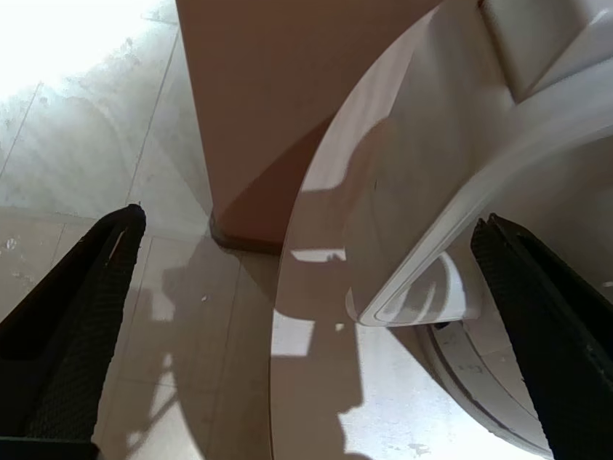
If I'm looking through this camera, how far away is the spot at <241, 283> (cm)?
106.3

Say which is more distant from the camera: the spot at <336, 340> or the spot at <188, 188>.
spot at <188, 188>

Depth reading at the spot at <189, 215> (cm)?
111.4

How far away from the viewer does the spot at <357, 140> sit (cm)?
27.1

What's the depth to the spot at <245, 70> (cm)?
57.3

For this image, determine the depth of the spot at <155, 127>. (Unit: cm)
119.2

